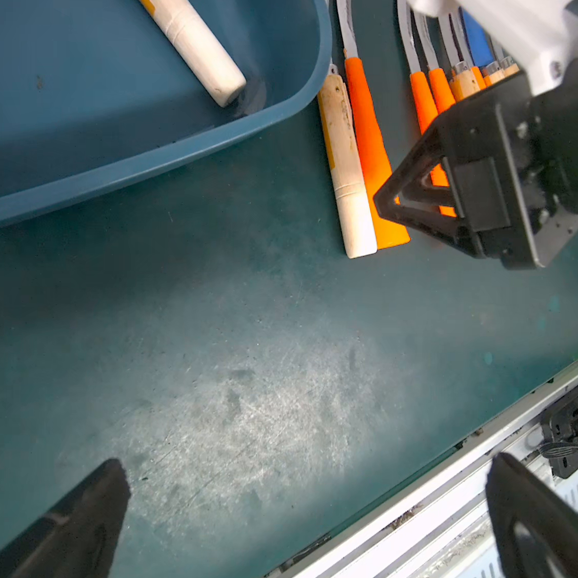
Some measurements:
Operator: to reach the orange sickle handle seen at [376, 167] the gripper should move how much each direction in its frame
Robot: Shift 6.3 cm right, 4.8 cm up and 22.1 cm forward.
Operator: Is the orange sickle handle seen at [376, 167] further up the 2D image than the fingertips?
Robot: Yes.
